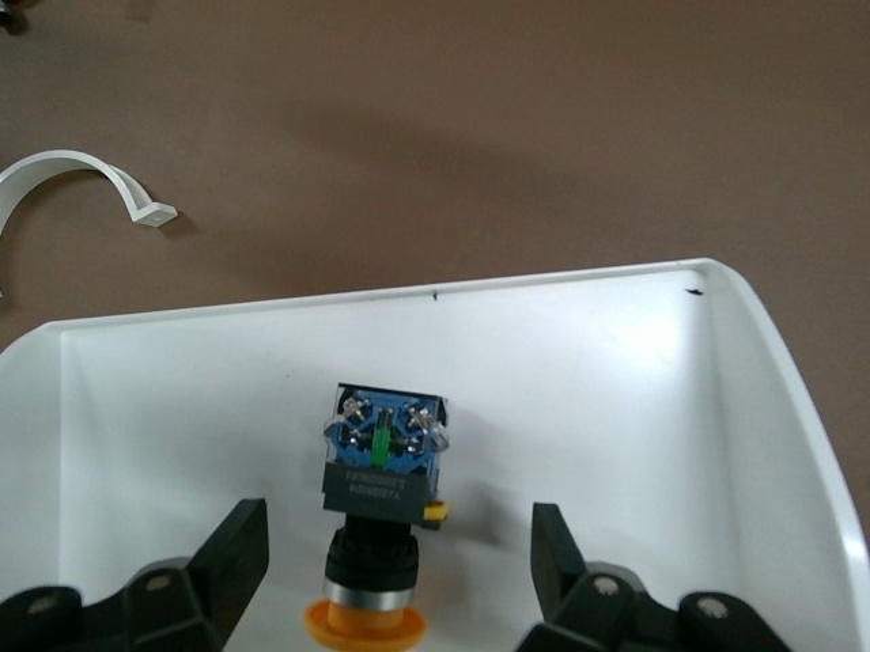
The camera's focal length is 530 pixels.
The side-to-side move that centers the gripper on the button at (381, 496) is 0.7 centimeters to the left.
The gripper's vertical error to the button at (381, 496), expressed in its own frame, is 0.8 centimeters up.
